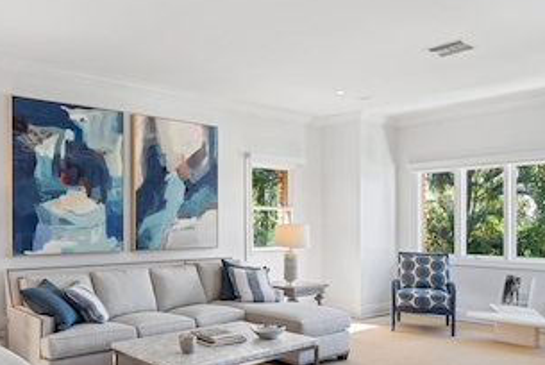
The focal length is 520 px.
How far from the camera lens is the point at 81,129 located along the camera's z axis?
4884mm

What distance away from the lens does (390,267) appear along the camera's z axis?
774 cm

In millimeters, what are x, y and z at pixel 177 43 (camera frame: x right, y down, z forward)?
(-805, -1138, 4319)

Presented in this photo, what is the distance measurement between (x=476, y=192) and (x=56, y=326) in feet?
18.5

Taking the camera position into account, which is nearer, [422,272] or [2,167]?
[2,167]

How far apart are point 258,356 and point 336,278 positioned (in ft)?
13.5

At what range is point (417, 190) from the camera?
7809 millimetres

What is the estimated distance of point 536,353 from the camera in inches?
218

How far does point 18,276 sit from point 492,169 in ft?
19.1

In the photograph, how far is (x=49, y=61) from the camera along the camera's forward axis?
4.57m

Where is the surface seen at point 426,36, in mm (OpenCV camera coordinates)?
(1172, -1141, 4476)

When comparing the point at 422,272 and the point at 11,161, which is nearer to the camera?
the point at 11,161

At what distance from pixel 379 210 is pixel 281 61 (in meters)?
3.25

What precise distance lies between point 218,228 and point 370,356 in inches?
87.2

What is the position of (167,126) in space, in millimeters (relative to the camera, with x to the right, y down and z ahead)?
(-1180, -611, 5658)

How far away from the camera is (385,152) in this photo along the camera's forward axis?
7720 millimetres

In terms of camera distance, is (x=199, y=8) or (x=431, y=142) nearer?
(x=199, y=8)

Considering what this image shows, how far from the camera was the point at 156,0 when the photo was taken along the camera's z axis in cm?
349

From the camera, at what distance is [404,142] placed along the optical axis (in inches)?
310

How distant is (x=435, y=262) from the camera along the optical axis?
6728mm

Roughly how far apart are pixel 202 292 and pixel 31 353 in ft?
6.57

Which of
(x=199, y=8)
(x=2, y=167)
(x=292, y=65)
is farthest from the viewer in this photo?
(x=292, y=65)

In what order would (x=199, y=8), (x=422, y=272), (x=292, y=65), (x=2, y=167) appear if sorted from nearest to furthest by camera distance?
1. (x=199, y=8)
2. (x=2, y=167)
3. (x=292, y=65)
4. (x=422, y=272)
